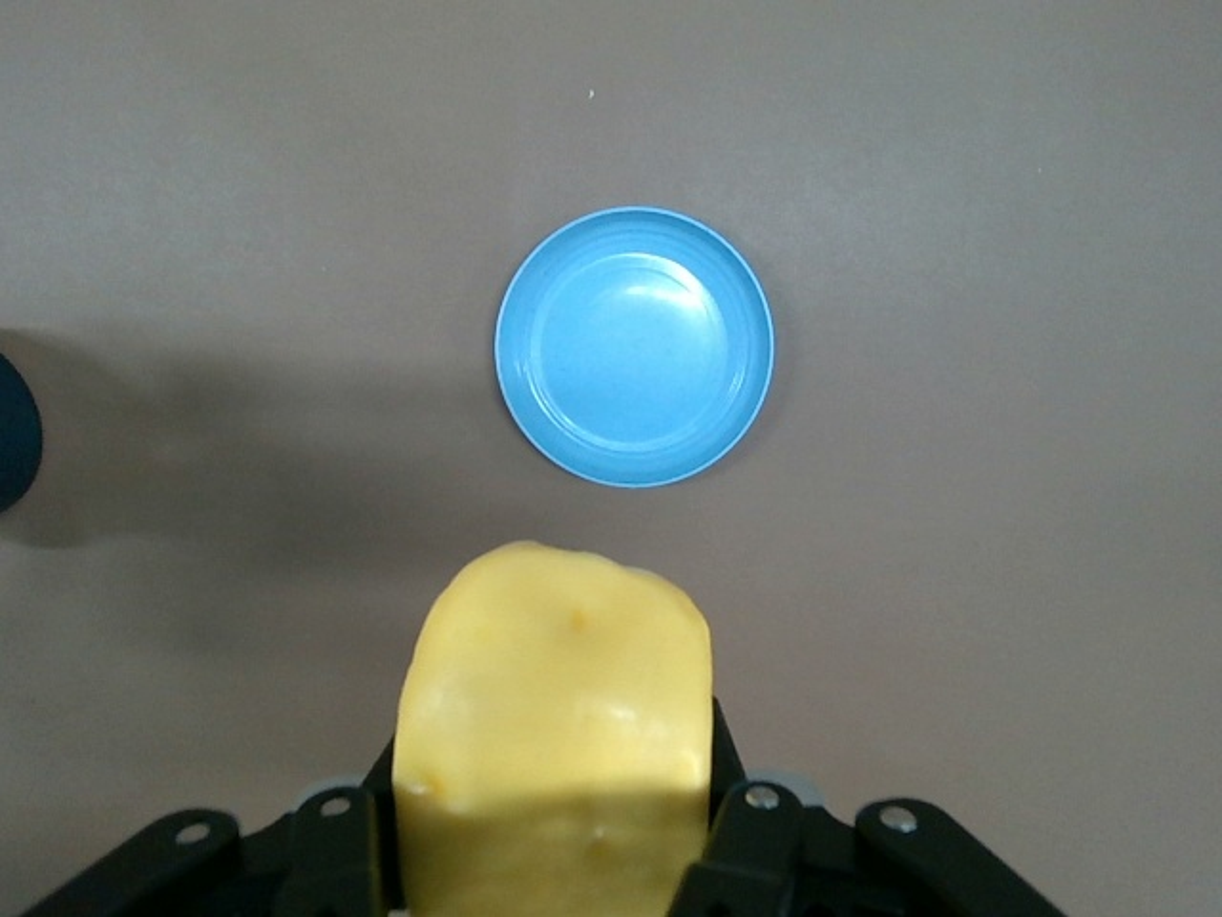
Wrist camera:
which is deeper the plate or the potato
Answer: The plate
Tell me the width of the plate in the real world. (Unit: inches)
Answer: 7.8 inches
